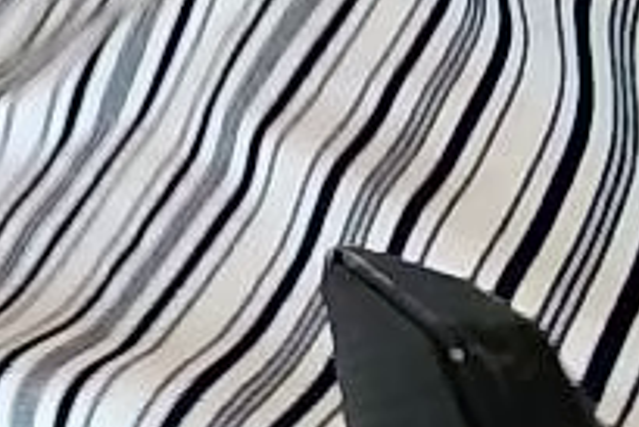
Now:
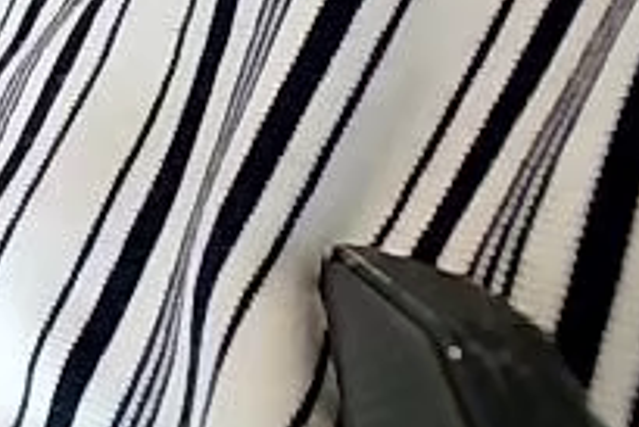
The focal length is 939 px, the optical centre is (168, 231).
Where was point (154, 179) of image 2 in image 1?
out of view
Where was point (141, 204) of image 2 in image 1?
out of view
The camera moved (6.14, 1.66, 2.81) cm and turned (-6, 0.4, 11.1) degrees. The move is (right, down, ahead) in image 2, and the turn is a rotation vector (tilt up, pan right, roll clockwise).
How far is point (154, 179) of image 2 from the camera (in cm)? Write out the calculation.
Match in image 1: out of view, so can't triangulate
Depth ≈ 11.7 cm
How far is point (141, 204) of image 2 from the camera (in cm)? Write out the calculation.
Match in image 1: out of view, so can't triangulate
Depth ≈ 11.7 cm
